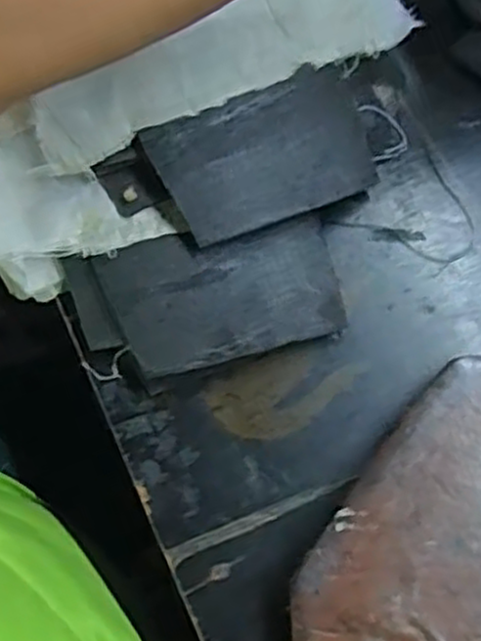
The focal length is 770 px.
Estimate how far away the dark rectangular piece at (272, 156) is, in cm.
36.5
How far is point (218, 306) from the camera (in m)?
0.363
